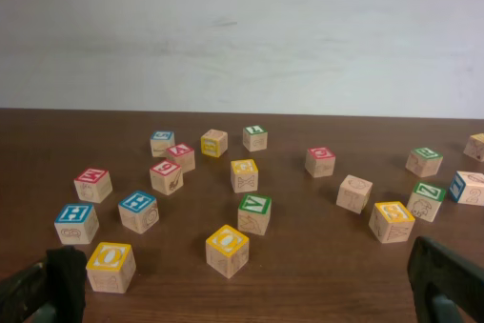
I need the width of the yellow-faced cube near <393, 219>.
around 45 mm
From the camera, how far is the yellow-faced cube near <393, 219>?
around 321 mm
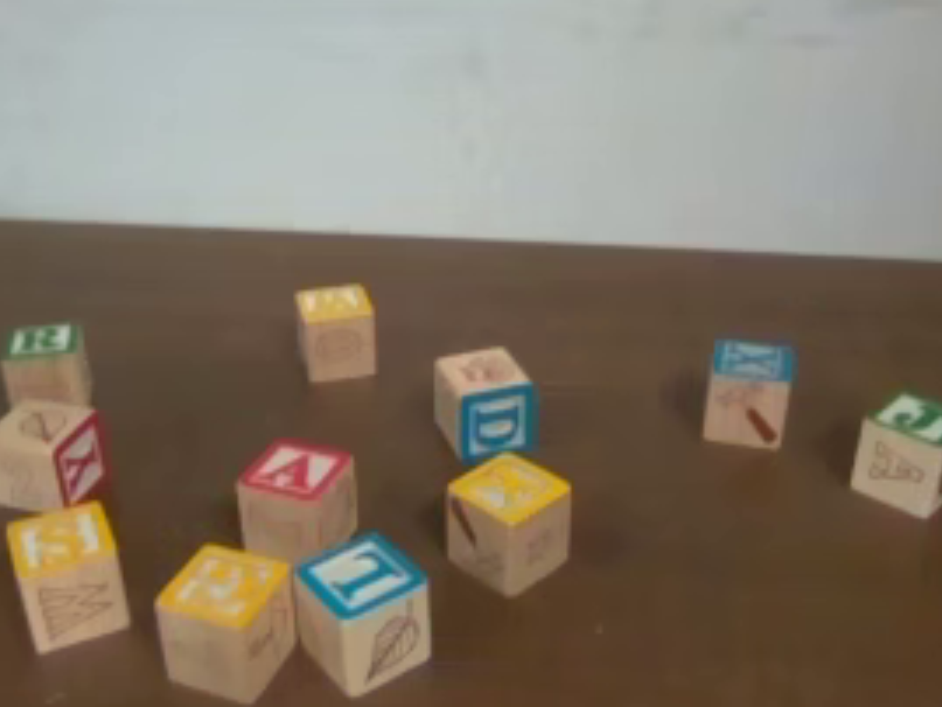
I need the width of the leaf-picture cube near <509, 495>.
around 40 mm
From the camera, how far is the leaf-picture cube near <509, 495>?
around 375 mm
